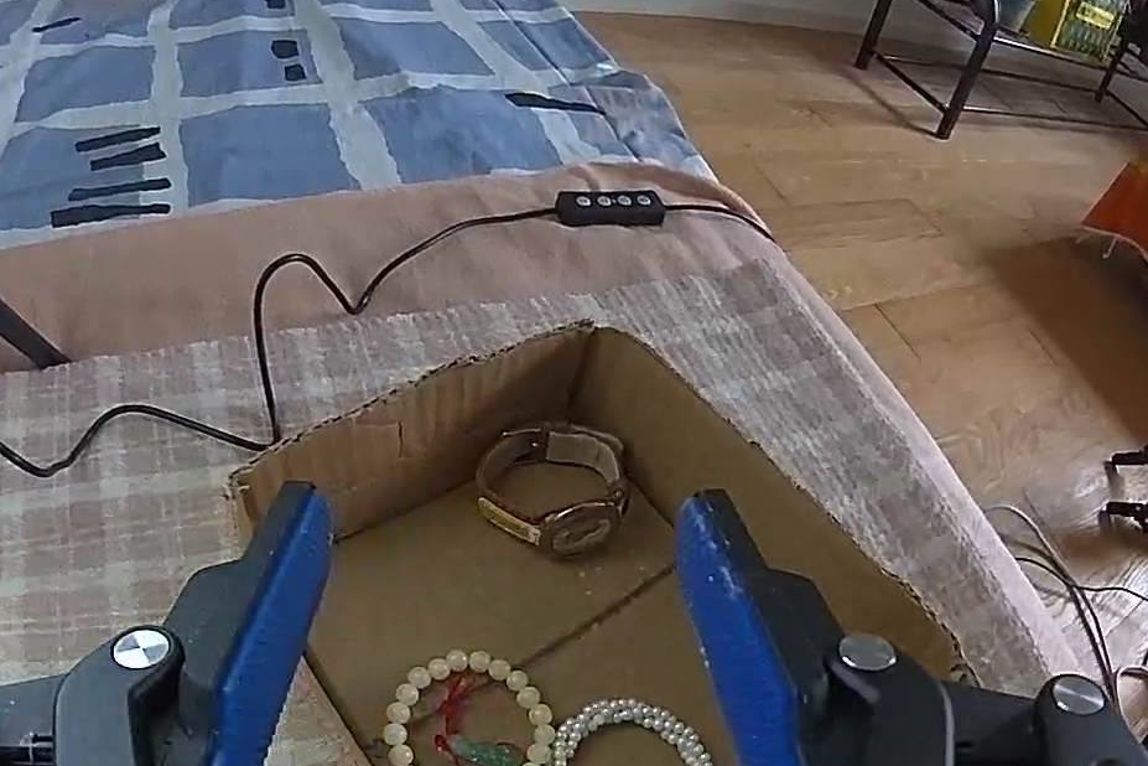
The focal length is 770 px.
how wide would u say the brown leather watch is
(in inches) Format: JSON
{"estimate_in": 2.4}
